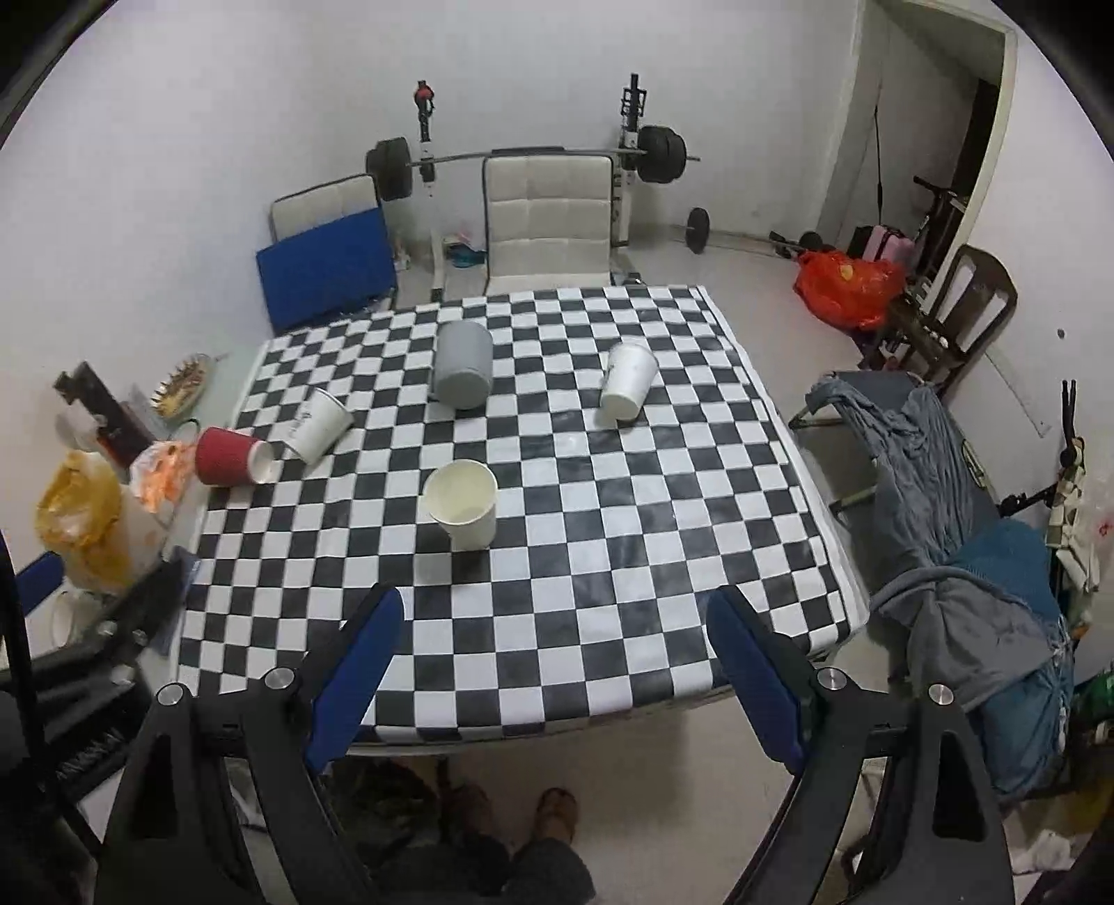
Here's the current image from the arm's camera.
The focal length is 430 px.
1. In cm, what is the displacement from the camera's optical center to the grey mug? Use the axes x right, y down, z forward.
(-12.1, -13.7, 53.6)
